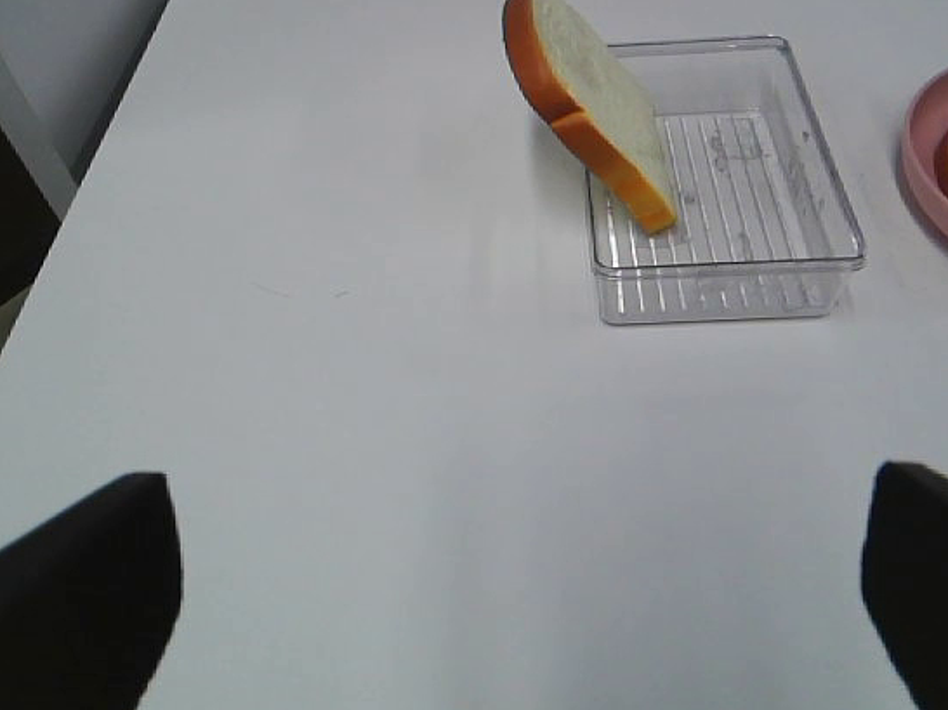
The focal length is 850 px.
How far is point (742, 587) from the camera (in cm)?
36.0
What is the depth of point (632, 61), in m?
0.538
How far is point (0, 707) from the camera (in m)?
0.081
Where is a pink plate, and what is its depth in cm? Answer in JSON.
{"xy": [947, 101], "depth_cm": 54.1}
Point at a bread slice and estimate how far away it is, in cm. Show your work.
Position in the image: (599, 110)
Endpoints: (506, 1), (674, 198)
Size in pixels = sqrt((674 - 506)^2 + (198 - 1)^2) = 259 px
Actual size ≈ 14.3 cm
Depth = focal length * actual size / size in pixels = 850 * 14.3 / 259 = 46.9 cm
